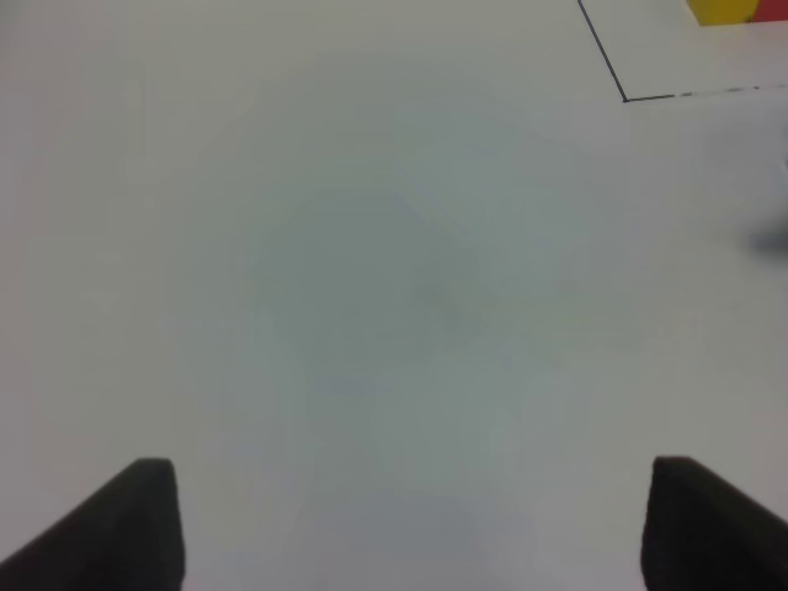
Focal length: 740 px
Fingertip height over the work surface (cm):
22
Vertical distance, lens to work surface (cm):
34
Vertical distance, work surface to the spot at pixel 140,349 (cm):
0
